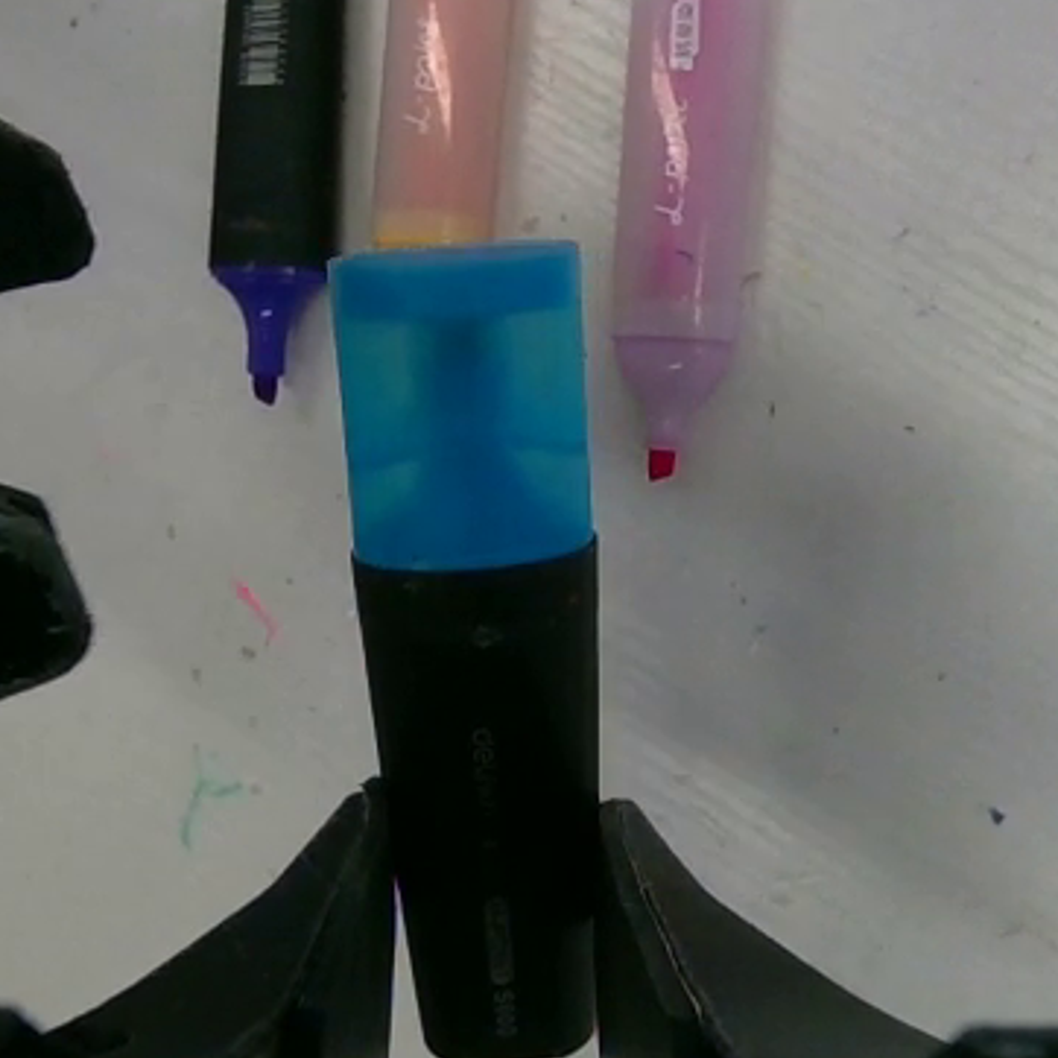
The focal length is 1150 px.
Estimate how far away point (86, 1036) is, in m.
0.07
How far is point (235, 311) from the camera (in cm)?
24.8
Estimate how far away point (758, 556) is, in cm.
21.7
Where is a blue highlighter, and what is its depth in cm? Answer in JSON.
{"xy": [460, 340], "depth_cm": 11.3}
